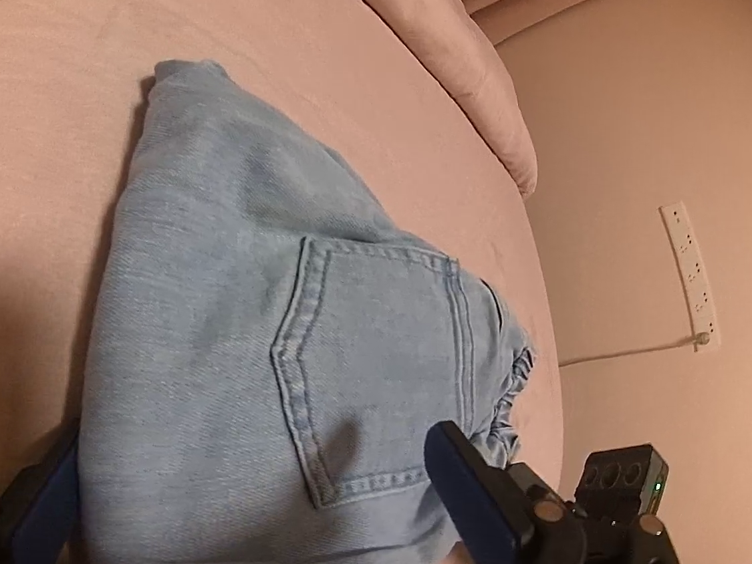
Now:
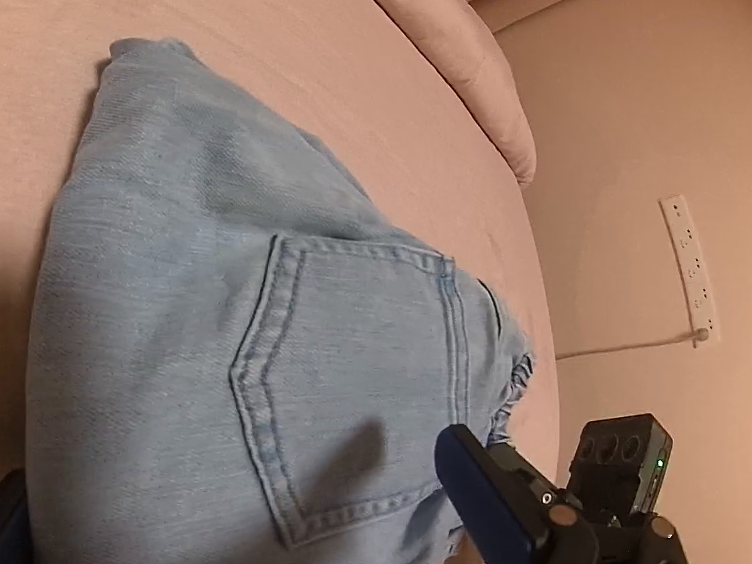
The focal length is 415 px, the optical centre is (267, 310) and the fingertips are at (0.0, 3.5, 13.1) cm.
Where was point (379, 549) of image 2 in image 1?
[397, 519]
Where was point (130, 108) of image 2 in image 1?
[184, 123]
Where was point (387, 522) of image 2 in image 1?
[403, 494]
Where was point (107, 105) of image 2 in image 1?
[162, 119]
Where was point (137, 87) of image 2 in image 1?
[188, 105]
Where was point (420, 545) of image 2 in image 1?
[434, 517]
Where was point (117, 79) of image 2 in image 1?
[168, 96]
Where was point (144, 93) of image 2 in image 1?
[196, 110]
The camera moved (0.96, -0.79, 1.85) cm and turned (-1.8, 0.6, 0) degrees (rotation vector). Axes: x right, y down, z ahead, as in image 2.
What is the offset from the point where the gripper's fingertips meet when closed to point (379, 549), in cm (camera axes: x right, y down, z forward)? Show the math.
Same point in image 1: (397, 519)
Lens distortion: too large to triangulate
Estimated depth ≈ 12.6 cm
Right of the camera ≈ 4.0 cm
Down from the camera ≈ 8.5 cm
From the fingertips = (right, down, depth) - fingertips = (4.0, 8.5, 12.6) - (0.0, 3.5, 13.1) = (4.0, 5.0, -0.5) cm
Would the fingertips close on that exact spot? no
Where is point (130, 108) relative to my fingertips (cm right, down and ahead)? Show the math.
Same point in image 1: (184, 123)
Lens distortion: too large to triangulate
Estimated depth ≈ 11.2 cm
Right of the camera ≈ -4.2 cm
Down from the camera ≈ -6.2 cm
From the fingertips = (right, down, depth) - fingertips = (-4.2, -6.2, 11.2) - (0.0, 3.5, 13.1) = (-4.2, -9.7, -1.9) cm
Would the fingertips close on that exact spot? no
